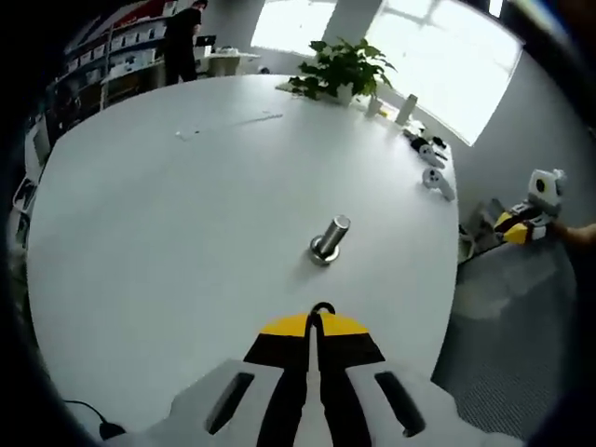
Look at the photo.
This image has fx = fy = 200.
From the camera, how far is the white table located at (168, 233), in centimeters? I'd estimate 19.8 centimeters.
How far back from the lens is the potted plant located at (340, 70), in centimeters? I'd say 63.4 centimeters.
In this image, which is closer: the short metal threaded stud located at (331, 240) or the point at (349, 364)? The closer one is the point at (349, 364).
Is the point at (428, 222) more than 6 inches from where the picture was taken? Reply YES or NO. YES
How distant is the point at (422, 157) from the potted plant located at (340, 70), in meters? It comes to 0.507 meters.
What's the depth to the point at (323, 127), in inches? Estimated at 20.7 inches.
